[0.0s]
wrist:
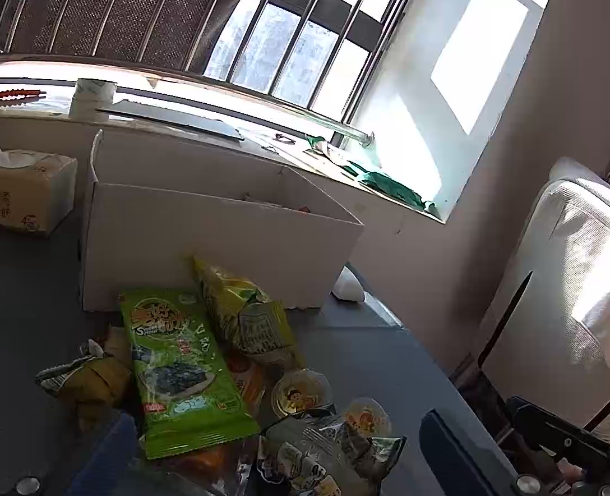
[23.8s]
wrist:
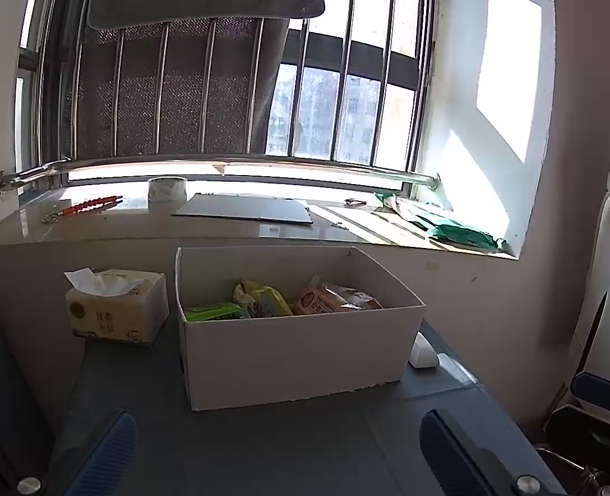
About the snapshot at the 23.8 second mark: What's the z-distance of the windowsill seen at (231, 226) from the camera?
61.4 cm
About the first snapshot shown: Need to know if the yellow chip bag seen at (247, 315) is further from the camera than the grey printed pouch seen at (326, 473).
Yep
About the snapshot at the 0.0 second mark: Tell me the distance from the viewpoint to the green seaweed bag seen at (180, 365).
21.7 cm
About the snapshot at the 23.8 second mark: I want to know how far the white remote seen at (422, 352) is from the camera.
47.5 cm
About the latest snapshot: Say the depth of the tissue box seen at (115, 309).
40.8 cm
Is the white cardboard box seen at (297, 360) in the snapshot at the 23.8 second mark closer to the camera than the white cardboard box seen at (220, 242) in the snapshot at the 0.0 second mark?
Nope
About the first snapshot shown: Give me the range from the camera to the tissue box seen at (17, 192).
28.2 cm
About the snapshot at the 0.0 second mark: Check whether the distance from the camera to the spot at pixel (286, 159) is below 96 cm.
Yep
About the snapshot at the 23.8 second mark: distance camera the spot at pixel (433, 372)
46.5 cm
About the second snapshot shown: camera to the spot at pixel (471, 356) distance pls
80.4 cm
